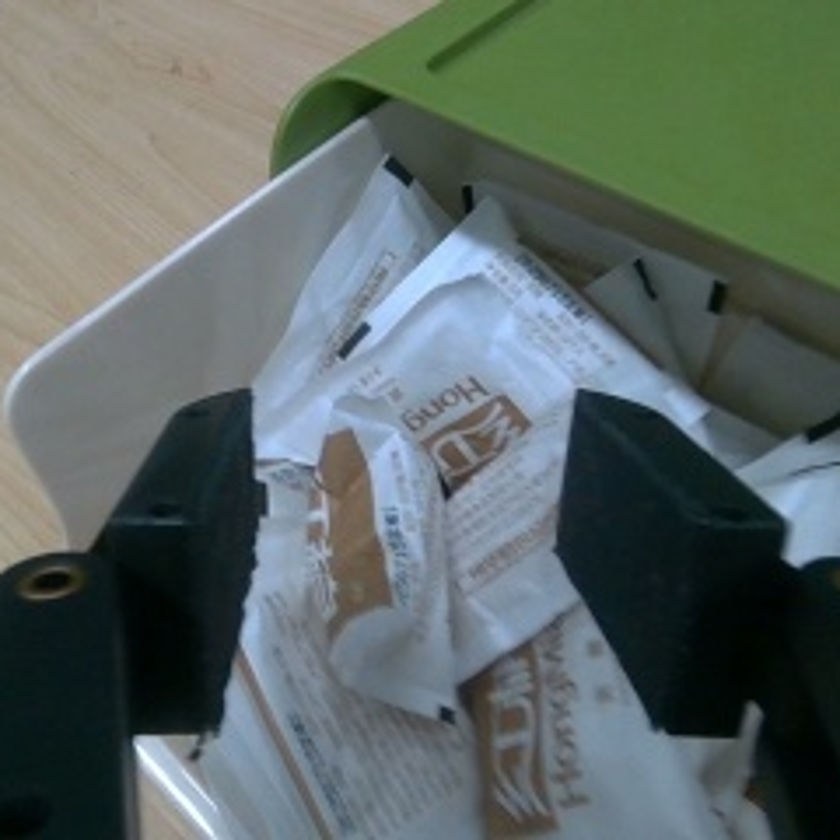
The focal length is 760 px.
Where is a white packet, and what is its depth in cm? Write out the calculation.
Location: (379, 572)
Endpoints: (367, 402), (388, 702)
Apparent size = √((388 - 367)² + (702 - 402)²) = 301 px
Actual size ≈ 5.4 cm
Depth = focal length · actual size / apparent size = 760 · 5.4 / 301 = 13.6 cm
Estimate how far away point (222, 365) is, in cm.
15.6
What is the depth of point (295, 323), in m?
0.167
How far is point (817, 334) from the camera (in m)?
0.153
